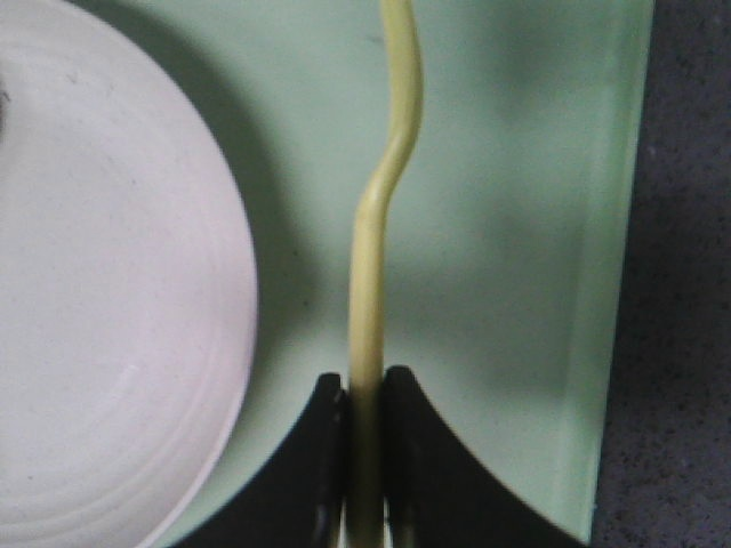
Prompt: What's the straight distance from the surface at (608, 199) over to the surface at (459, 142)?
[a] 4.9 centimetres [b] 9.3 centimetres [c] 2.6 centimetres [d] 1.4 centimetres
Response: a

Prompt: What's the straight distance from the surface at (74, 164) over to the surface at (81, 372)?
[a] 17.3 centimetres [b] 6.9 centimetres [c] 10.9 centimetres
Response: b

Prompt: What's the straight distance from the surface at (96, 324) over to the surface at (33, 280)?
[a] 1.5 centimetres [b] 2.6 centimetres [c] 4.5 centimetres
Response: b

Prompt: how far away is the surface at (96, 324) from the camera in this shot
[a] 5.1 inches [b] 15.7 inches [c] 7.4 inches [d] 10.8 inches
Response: c

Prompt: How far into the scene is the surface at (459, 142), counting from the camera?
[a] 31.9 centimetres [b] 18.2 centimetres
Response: b

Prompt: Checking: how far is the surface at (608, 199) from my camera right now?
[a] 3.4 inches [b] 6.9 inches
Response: b

